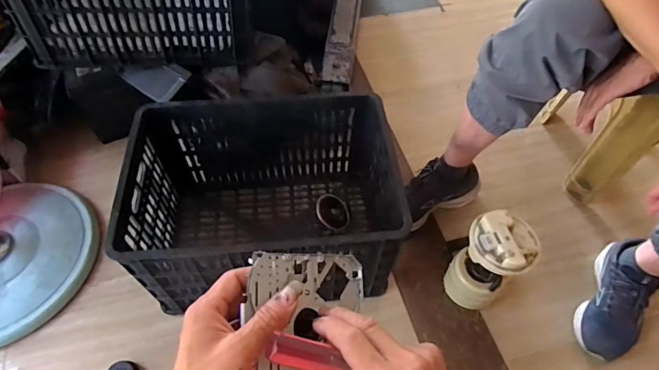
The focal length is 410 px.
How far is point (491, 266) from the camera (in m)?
0.75
